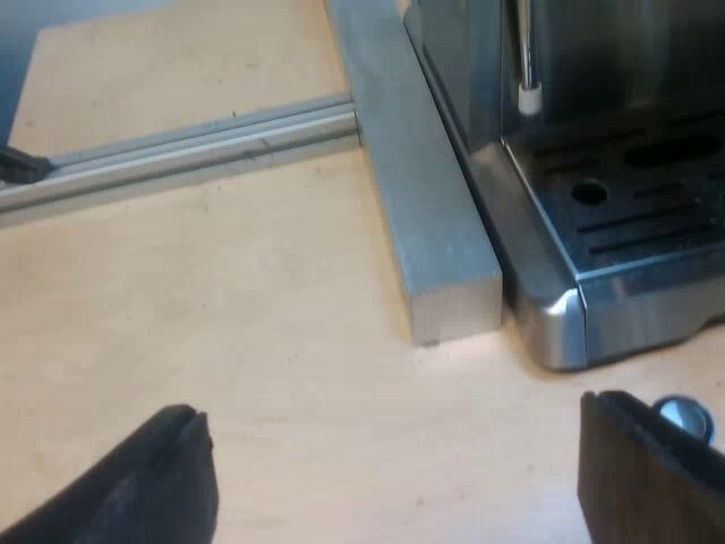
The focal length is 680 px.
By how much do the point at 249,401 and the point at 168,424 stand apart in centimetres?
28.4

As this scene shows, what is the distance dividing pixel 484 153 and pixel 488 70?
5.2 cm

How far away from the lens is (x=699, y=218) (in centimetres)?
35.6

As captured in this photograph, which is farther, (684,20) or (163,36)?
(163,36)

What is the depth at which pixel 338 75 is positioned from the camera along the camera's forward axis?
0.575 meters

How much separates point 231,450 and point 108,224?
0.213 m

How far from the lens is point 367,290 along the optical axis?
1.401 ft

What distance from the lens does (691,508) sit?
0.081 meters

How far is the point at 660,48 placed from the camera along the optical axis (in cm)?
39.1

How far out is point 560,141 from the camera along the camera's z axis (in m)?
0.409

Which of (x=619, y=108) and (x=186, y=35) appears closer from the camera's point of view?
(x=619, y=108)

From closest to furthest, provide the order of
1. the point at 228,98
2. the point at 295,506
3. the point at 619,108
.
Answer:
the point at 295,506 < the point at 619,108 < the point at 228,98

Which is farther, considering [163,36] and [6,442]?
[163,36]

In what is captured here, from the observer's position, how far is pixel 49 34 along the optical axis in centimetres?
67.7

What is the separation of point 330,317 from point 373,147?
115 mm

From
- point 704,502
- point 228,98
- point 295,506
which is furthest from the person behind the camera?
point 228,98

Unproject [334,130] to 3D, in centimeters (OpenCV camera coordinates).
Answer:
(-2.8, -11.9, 51.4)

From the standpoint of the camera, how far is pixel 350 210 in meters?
0.474

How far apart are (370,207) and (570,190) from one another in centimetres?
14.3

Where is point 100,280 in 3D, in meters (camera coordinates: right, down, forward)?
(-0.179, -0.006, 0.457)

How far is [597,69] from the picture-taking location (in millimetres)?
391

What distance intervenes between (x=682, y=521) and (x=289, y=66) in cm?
56.5

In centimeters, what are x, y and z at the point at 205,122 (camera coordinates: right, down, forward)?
(-13.1, -13.2, 54.5)
